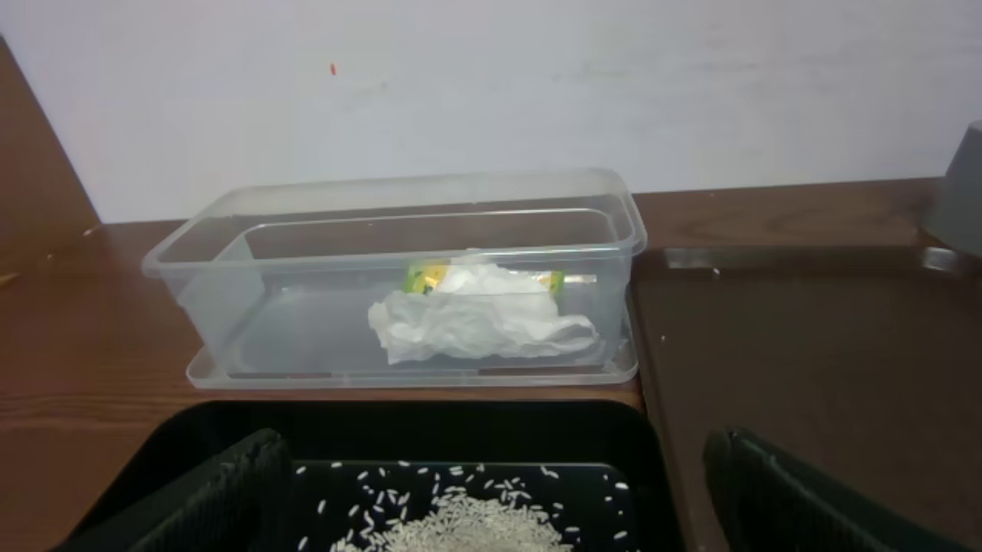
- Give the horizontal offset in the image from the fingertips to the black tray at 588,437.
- Right: 5.3 cm
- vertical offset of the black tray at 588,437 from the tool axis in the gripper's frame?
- Down: 12.9 cm
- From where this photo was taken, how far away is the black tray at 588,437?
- 27.6 cm
